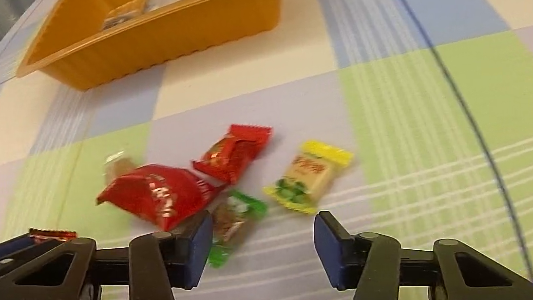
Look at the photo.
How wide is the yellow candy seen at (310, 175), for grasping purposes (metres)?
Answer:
I'd say 0.026 metres.
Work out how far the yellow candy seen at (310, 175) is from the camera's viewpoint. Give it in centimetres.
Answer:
19.3 centimetres.
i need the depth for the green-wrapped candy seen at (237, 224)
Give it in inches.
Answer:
7.3 inches, roughly.
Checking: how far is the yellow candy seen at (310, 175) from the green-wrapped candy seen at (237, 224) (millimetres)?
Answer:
Best guess: 47 millimetres.
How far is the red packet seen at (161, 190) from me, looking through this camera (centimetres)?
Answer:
Somewhere near 18.6 centimetres.
